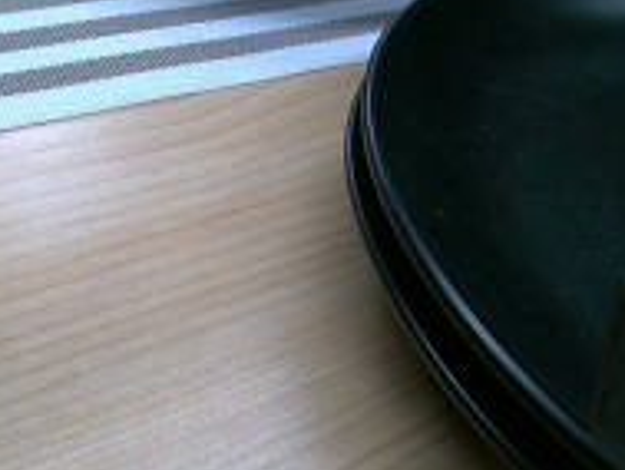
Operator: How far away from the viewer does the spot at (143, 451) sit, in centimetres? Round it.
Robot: 13 centimetres
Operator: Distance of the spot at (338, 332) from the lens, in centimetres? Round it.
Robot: 16 centimetres
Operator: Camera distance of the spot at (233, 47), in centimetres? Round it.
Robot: 24 centimetres
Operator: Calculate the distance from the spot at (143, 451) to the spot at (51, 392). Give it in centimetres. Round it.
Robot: 2 centimetres
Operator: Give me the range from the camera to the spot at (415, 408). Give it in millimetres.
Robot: 154 millimetres
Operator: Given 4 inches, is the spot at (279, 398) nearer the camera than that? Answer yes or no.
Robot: No
